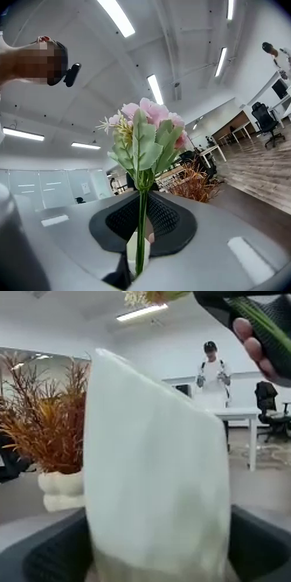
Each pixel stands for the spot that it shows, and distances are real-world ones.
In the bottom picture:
<question>I want to know how far the spot at pixel 226,348 is from the spot at pixel 168,323. Roughly is fine.</question>
<answer>1.7 m</answer>
<question>What's the distance to the spot at pixel 244,331 from the camera position? Roughly is fine.</question>
<answer>0.1 m</answer>
<question>Along the viewing direction, how far away is the spot at pixel 168,362? Roughly is fine.</question>
<answer>4.4 m</answer>
<question>Looking at this photo, what's the depth of the spot at pixel 168,323? Roughly is fine.</question>
<answer>4.0 m</answer>
<question>Going by depth from the camera, is the spot at pixel 268,395 the nearer one relative to the spot at pixel 290,488? Return a boolean.</question>
<answer>false</answer>
<question>how about the spot at pixel 184,325, is it farther than 5 m from the camera
Return a boolean.</question>
<answer>false</answer>
